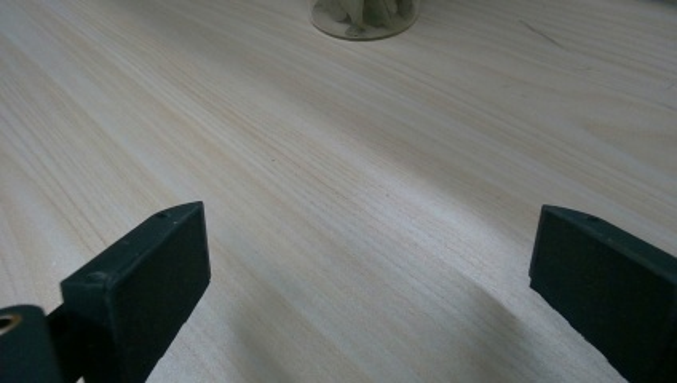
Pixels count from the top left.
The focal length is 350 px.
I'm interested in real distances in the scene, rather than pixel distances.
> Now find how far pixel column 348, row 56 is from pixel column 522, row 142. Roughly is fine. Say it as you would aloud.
nine centimetres
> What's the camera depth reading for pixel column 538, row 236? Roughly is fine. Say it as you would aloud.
eight centimetres
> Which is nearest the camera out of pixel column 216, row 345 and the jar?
pixel column 216, row 345
